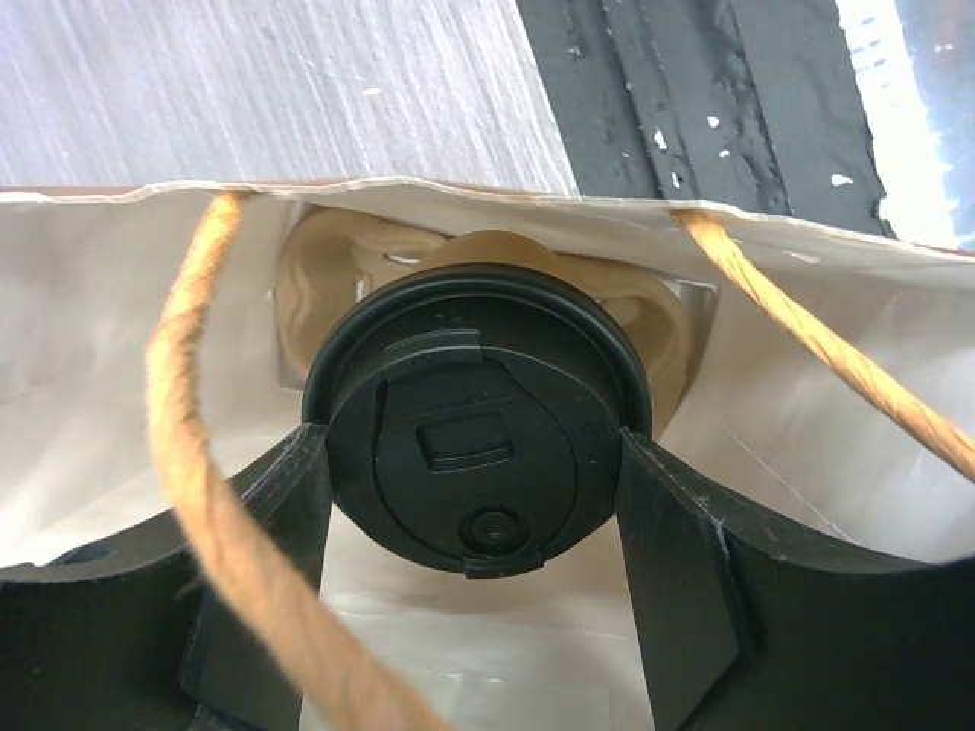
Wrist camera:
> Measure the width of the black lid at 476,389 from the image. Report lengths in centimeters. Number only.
7.7
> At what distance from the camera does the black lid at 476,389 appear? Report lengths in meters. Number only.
0.133
